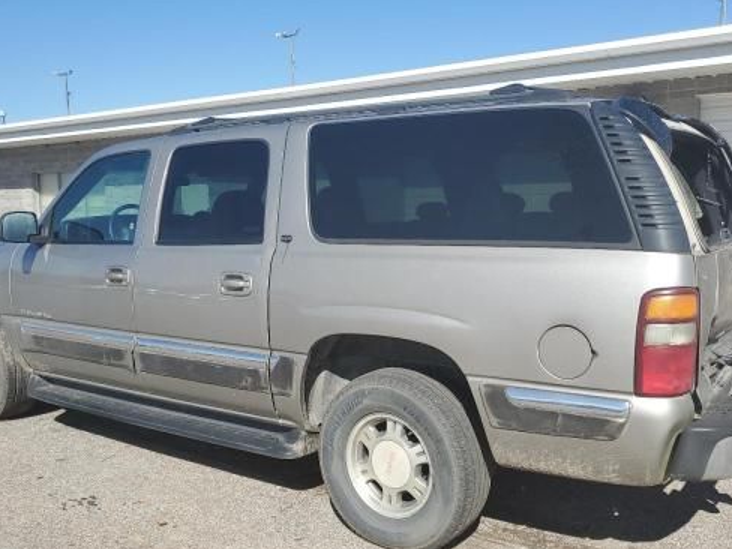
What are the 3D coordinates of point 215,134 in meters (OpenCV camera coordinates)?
(-0.84, -0.78, 4.32)

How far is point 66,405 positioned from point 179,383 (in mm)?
1079

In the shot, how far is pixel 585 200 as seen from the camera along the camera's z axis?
3029 millimetres

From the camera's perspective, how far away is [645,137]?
3.06 m

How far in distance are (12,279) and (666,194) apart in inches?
165

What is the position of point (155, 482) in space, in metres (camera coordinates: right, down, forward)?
(-1.20, 1.18, 4.35)

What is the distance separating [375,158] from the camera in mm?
3703

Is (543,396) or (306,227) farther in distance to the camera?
(306,227)

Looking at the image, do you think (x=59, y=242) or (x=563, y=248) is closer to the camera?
(x=563, y=248)

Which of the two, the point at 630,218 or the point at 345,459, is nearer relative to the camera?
the point at 630,218

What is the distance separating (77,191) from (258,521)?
2533 mm

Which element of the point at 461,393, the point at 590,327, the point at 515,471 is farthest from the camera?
the point at 515,471

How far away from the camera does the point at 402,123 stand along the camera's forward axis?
11.9 ft

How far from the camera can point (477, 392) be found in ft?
10.4

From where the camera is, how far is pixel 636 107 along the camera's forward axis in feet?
10.2

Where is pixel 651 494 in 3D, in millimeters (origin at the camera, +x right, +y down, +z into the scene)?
(1546, 1188, 4092)

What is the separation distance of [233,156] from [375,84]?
8.85 meters

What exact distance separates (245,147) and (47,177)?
1883 cm

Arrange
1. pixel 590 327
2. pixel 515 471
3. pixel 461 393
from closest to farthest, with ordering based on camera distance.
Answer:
pixel 590 327
pixel 461 393
pixel 515 471

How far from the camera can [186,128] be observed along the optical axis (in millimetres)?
4562

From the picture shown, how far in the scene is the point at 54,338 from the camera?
491 centimetres

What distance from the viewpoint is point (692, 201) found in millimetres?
3222

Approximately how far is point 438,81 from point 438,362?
9316 millimetres
